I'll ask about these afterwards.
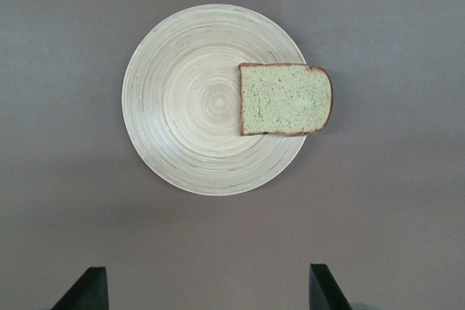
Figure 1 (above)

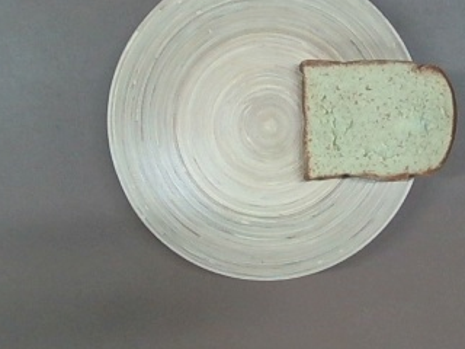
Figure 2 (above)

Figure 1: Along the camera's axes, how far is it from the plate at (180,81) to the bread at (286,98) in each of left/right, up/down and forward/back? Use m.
right 0.167, down 0.033 and back 0.036

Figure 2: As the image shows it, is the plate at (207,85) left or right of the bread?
left

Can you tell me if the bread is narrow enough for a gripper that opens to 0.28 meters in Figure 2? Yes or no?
Yes

